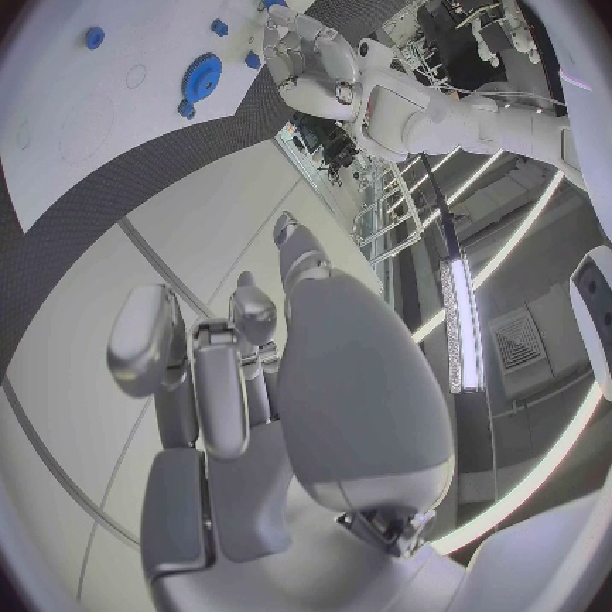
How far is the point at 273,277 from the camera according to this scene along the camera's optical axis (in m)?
1.15

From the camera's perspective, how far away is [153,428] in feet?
2.70

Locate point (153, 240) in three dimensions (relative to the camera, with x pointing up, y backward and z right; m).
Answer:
(0.258, -0.746, -0.757)

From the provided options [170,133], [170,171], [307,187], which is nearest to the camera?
[170,133]

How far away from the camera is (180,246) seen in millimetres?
826

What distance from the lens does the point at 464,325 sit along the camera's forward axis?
1.559ft

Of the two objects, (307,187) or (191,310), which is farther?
(307,187)

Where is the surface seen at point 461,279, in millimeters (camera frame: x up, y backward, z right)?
(71, -512, 520)

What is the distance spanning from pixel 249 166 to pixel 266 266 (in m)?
0.52

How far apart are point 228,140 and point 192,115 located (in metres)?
0.23

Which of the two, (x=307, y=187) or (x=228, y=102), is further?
(x=307, y=187)

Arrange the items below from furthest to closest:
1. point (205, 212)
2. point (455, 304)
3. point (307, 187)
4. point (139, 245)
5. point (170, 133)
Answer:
1. point (307, 187)
2. point (205, 212)
3. point (139, 245)
4. point (455, 304)
5. point (170, 133)

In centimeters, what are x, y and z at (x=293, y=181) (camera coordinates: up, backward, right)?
(68.9, -121.4, -8.7)

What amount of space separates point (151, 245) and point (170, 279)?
0.17 metres

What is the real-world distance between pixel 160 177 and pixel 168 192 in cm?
72.7

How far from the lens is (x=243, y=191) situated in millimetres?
1023

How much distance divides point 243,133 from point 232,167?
0.68m

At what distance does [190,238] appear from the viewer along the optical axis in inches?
33.68

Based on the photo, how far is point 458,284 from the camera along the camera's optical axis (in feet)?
1.70

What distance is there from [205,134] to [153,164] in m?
0.12

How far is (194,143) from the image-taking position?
283 mm

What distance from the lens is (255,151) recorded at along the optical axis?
3.422 ft

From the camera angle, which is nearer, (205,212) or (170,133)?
(170,133)
